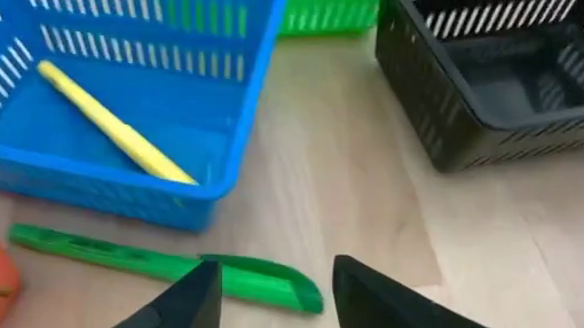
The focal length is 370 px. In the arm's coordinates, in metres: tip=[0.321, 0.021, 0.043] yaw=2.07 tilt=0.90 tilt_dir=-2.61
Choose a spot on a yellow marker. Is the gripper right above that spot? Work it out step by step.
Yellow marker: at (115, 123)
Spot straight below the gripper: (267, 321)
Gap right in the picture ≈ -0.074 m
Gap up in the picture ≈ 0.092 m
Picture right, in the arm's axes = (cos(yaw), sin(yaw)) = (cos(2.07), sin(2.07)) = (-0.479, 0.878)
Picture up, in the arm's axes = (-sin(yaw), cos(yaw)) = (-0.878, -0.479)
Move = gap right × picture right + gap up × picture up = -0.074 × (-0.479, 0.878) + 0.092 × (-0.878, -0.479) = (-0.045, -0.109) m
New position = tip + move = (0.321, 0.021) + (-0.045, -0.109) = (0.276, -0.088) m
Length of the move = √((-0.045)² + (-0.109)²) = 0.118 m
Lined up (within 0.02 m)? 0.118 ≥ 0.02, so no
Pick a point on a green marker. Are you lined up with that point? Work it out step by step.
Green marker: at (157, 265)
Spot straight below the gripper: (267, 321)
Gap right in the picture ≈ -0.048 m
Gap up in the picture ≈ 0.021 m
Picture right, in the arm's axes = (cos(yaw), sin(yaw)) = (cos(2.07), sin(2.07)) = (-0.479, 0.878)
Picture up, in the arm's axes = (-sin(yaw), cos(yaw)) = (-0.878, -0.479)
Move = gap right × picture right + gap up × picture up = -0.048 × (-0.479, 0.878) + 0.021 × (-0.878, -0.479) = (0.005, -0.052) m
New position = tip + move = (0.321, 0.021) + (0.005, -0.052) = (0.326, -0.031) m
Length of the move = √(0.005² + (-0.052)²) = 0.052 m
Lined up (within 0.02 m)? 0.052 ≥ 0.02, so no
